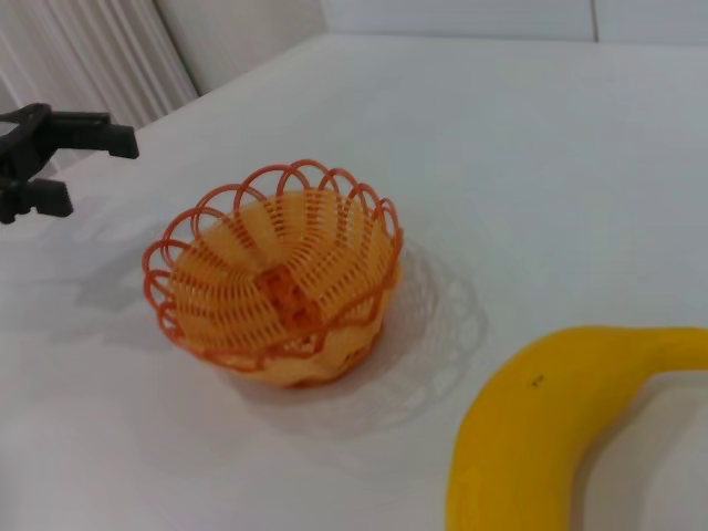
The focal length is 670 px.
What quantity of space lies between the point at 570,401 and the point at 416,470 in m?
0.06

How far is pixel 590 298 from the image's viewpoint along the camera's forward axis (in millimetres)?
286

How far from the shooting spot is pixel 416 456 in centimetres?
24.8

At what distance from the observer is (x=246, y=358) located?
273mm

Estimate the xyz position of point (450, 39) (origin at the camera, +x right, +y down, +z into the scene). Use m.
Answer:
(0.085, -0.215, 0.635)

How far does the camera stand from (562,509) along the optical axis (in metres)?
0.20

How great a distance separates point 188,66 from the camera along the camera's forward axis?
5.938 feet

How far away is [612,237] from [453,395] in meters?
0.11

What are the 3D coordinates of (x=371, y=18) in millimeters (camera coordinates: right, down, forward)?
(11, -267, 724)

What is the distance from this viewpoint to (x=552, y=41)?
54.4 cm

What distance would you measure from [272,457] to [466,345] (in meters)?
0.09

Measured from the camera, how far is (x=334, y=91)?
2.043ft

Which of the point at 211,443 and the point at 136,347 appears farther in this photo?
the point at 136,347

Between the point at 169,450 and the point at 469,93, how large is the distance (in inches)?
13.64

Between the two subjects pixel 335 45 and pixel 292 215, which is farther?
pixel 335 45

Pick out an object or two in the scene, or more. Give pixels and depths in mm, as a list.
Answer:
- banana (552, 433): 211 mm
- basket (278, 276): 370 mm

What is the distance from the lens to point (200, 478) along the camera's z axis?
0.902 feet

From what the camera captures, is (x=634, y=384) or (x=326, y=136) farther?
(x=326, y=136)
